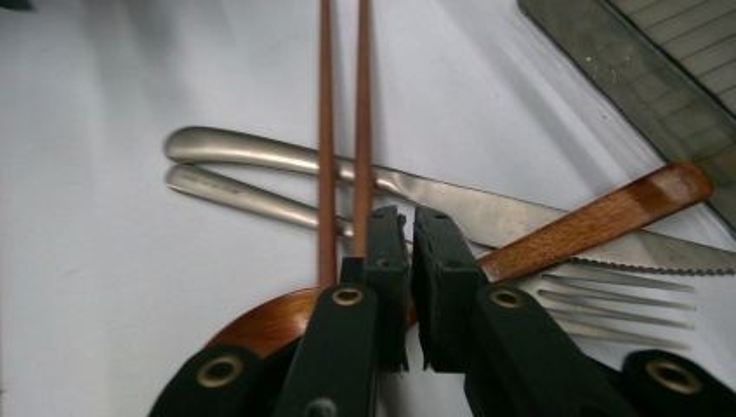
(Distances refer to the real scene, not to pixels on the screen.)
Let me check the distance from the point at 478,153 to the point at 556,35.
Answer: 6.6 centimetres
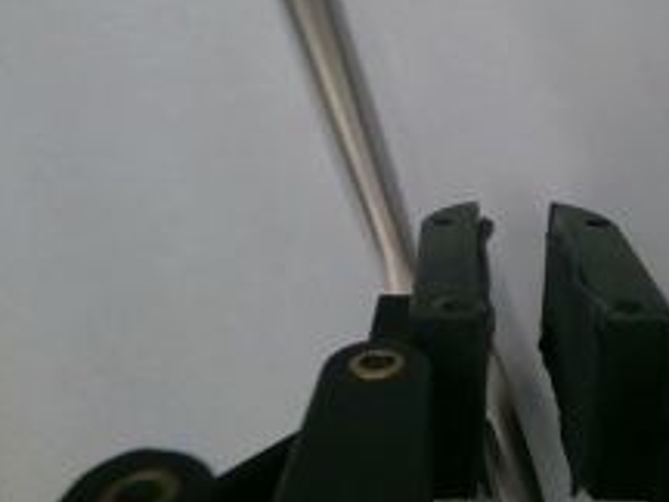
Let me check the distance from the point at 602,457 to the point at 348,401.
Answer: 3.1 centimetres
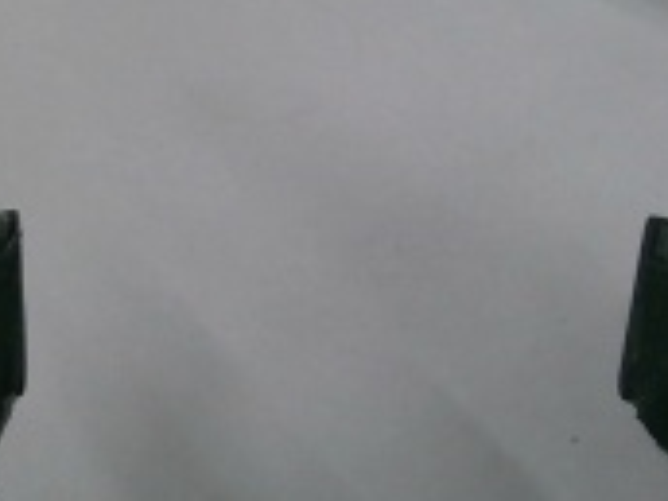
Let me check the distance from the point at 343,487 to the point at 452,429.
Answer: 1.8 centimetres
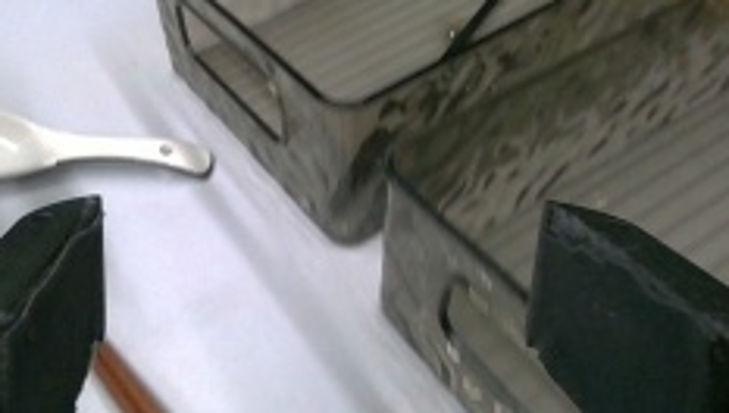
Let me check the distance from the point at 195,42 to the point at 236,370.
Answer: 14.4 centimetres
